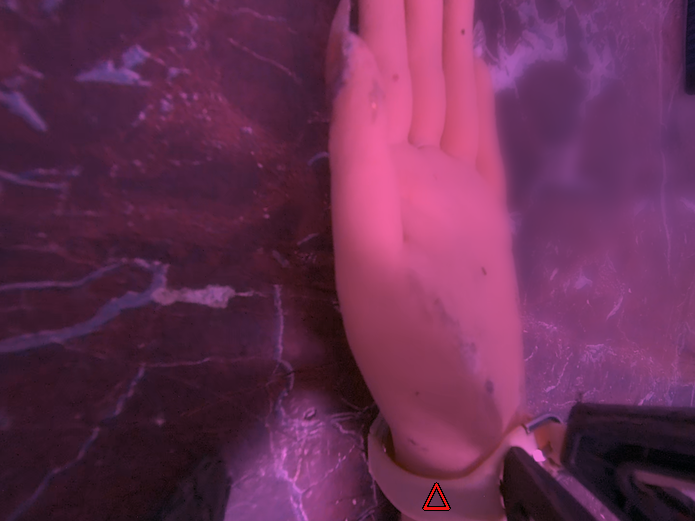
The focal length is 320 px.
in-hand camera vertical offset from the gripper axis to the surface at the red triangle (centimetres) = 1 down
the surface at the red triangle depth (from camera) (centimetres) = 10
